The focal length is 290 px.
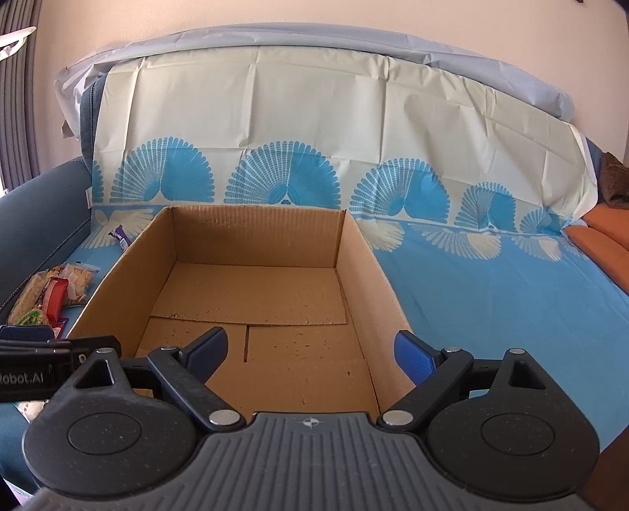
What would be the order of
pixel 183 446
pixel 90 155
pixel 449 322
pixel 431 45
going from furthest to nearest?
pixel 431 45 → pixel 90 155 → pixel 449 322 → pixel 183 446

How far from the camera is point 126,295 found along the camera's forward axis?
286mm

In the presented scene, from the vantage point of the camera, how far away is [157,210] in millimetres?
627

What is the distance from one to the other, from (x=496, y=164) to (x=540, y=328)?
0.52 meters

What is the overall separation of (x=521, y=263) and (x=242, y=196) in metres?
0.71

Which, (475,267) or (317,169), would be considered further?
(317,169)

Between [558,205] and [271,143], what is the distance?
99.7cm

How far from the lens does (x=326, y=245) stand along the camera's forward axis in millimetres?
460

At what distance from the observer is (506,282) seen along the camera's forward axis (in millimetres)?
534

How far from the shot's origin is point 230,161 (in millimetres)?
631

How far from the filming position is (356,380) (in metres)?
0.29

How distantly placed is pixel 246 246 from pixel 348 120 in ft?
1.35

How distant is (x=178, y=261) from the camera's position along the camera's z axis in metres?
0.46

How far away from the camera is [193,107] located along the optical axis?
58.1 cm

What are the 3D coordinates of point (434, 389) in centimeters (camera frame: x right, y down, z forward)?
(3.2, 3.4, 6.8)

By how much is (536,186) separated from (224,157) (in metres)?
0.95

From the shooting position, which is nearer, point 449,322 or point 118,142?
point 449,322

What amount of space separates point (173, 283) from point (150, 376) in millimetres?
364

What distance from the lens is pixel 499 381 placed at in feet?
0.21

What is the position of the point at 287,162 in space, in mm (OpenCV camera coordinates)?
(-55, -232, 652)

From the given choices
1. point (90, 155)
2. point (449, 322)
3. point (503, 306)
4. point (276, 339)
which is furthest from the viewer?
point (90, 155)

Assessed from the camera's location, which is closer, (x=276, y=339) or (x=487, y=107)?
(x=276, y=339)

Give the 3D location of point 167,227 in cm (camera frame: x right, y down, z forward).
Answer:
(-21.6, -5.4, 40.1)
